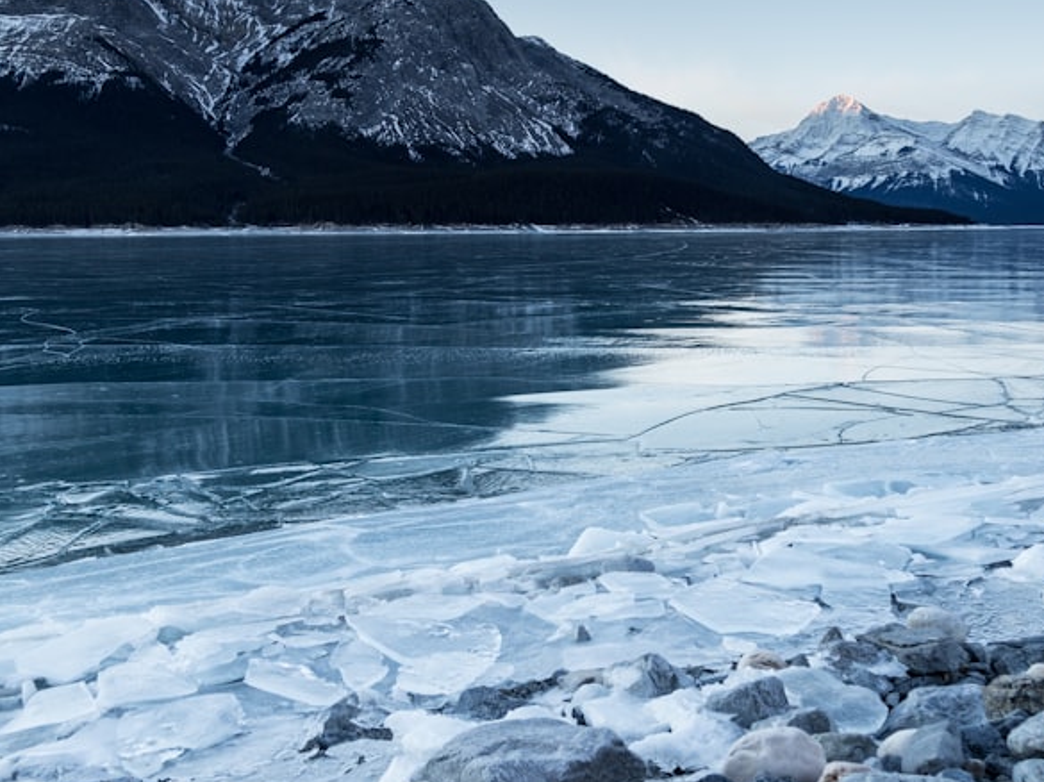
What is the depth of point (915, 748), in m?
4.340
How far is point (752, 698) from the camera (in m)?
4.947
